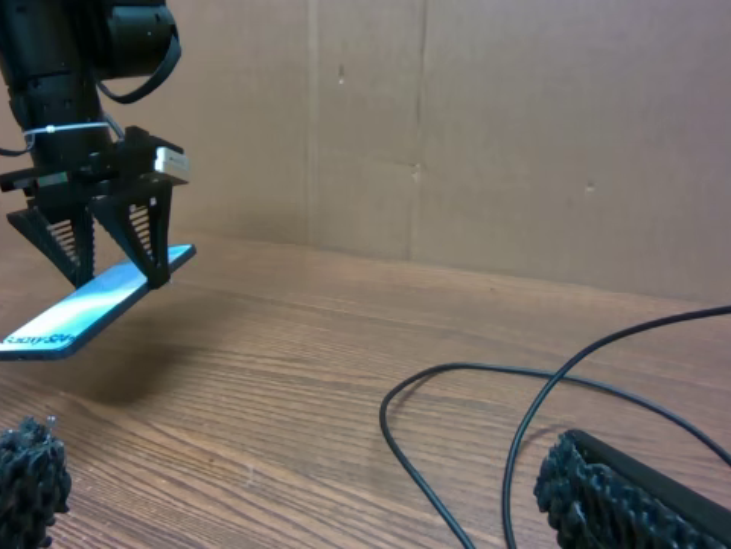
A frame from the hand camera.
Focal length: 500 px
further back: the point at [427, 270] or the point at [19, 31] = point at [427, 270]
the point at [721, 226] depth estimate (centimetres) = 53.3
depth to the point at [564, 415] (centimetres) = 38.9
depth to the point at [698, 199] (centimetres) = 53.1
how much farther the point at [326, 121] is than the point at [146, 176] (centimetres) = 28.4
